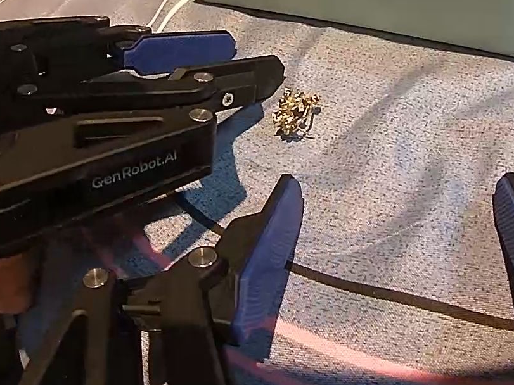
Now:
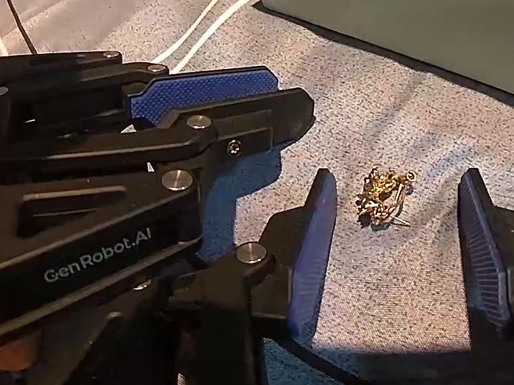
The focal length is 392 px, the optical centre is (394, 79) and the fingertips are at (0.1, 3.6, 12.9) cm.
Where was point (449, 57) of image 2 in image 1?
[344, 13]
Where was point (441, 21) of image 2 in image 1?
out of view
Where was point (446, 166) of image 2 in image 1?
[343, 90]
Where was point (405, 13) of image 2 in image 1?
out of view
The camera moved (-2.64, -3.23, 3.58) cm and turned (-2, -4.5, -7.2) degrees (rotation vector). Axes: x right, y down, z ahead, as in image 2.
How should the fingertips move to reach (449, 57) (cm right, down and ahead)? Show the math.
In image 1: (344, 13)
Lens distortion: small
Corrected for the turn = (344, 13) rotated by (2, 4.5, 7.2) degrees = (384, -5)
Parallax in x = 384 - 449 = -65 px
Pixels from centre = 384 - 394 = -10 px
Depth = (focal length * move right - pixels from centre * move ahead) / parallax = (392 * (-2.64) - (-10) * 3.58) / (-65) = (-1034.88 - (-35.8)) / (-65) = -999.08 / (-65) = 15.4 cm
Right of the camera = (x - centre x) * depth / focal length = (449 - 394) * 15.4 / 392 = 2.2 cm
Down from the camera = (y - centre y) * depth / focal length = (57 - 79) * 15.4 / 392 = -0.9 cm
From the fingertips = (right, down, depth) - fingertips = (2.2, -0.9, 15.4) - (0.1, 3.6, 12.9) = (2.1, -4.5, 2.5) cm
Between the fingers? no
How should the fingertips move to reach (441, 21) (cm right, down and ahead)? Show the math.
In image 1: out of view, so can't triangulate
Depth by eye ≈ 14.0 cm
Right of the camera = (x - centre x) * depth / focal length = (441 - 394) * 14.0 / 392 = 1.7 cm
Down from the camera = (y - centre y) * depth / focal length = (21 - 79) * 14.0 / 392 = -2.1 cm
From the fingertips = (right, down, depth) - fingertips = (1.7, -2.1, 14.0) - (0.1, 3.6, 12.9) = (1.6, -5.7, 1.1) cm
Between the fingers? no
